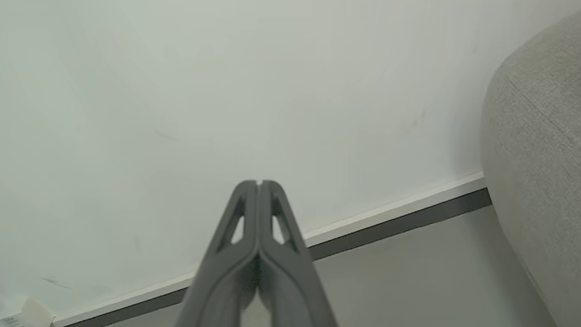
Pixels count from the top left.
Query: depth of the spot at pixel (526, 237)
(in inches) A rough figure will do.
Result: 15 inches.
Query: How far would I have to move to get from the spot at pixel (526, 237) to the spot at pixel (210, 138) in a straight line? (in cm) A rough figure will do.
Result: 44 centimeters or so.
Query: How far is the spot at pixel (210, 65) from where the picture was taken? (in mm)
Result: About 551 millimeters.
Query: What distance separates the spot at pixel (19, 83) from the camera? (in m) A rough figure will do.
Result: 0.57 meters from the camera.
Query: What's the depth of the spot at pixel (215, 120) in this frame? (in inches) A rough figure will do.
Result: Roughly 24 inches from the viewpoint.
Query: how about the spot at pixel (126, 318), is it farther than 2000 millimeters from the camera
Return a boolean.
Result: False
